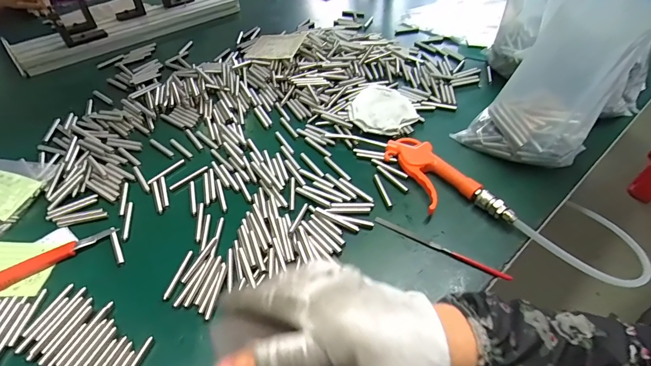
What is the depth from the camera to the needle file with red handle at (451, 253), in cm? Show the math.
Edges: (374, 219), (511, 280)
Actual span parallel to the image plane ≈ 17.1 cm
Apparent span = √((511 − 374)² + (280 − 219)²) = 150 px
Focal length ≈ 350 px
Distance from the camera = focal length × actual span / apparent span = 350 × 17.1 / 150 = 39.9 cm
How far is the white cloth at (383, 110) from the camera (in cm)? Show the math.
Edges: (348, 114), (419, 115)
Actual span parallel to the image plane ≈ 11.4 cm
Apparent span = √((419 − 348)² + (115 − 114)²) = 71 px
Distance from the camera = focal length × actual span / apparent span = 350 × 11.4 / 71 = 56.2 cm
